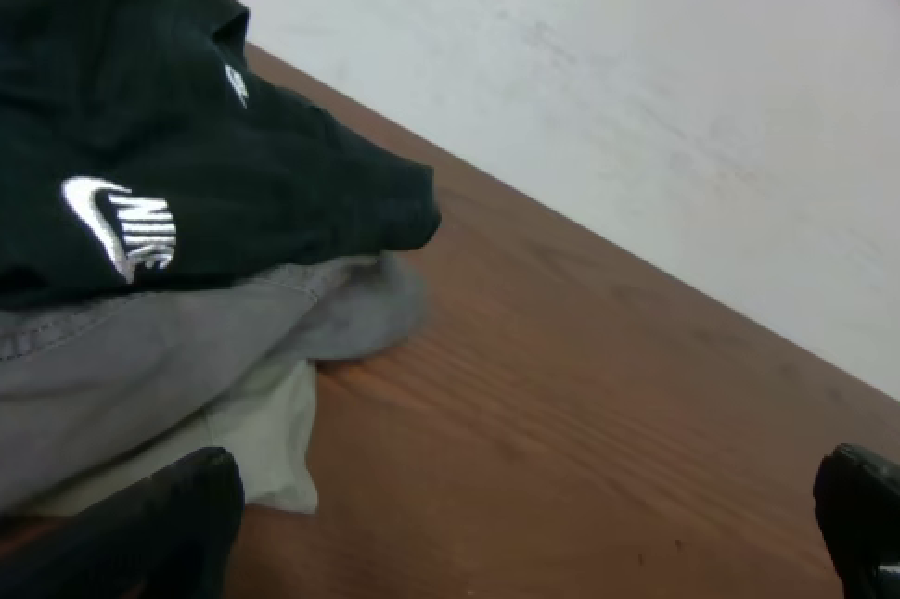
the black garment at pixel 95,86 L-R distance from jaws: 6 inches to the left
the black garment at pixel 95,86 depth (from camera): 8 inches
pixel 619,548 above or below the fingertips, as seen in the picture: below
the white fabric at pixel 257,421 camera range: 9 inches
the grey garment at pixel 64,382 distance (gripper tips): 6 inches
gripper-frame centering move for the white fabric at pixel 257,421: 4 inches to the left, then 3 inches down
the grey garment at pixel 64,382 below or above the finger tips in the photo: above
